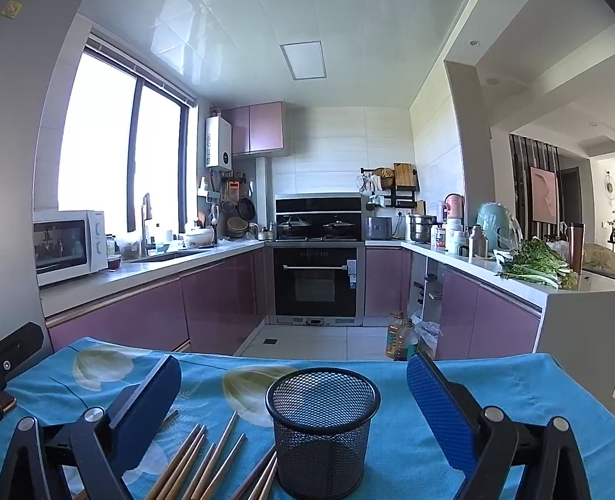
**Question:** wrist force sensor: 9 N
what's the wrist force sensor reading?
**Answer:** the wrist force sensor reads 9 N.

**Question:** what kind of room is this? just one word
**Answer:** kitchen

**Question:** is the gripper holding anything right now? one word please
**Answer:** no

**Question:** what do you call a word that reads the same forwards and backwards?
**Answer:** a palindrome

**Question:** Need the camera-distance difference: the spot at pixel <470, 166> minus the chopsticks @ <204, 482>.
**Answer:** About 1.44 m.

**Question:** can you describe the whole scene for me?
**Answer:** a black mesh cup stands on a blue cloth with a leafy pattern, with some thin wooden sticks lying to its left and dark gripper parts on both sides. behind it there are purple cabinets with pale countertops, a built-in oven, a white microwave by a bright window, and leafy greens on the right-hand counter.

**Question:** i need the depth for the spot at pixel <419, 238>
**Answer:** About 2.11 m.

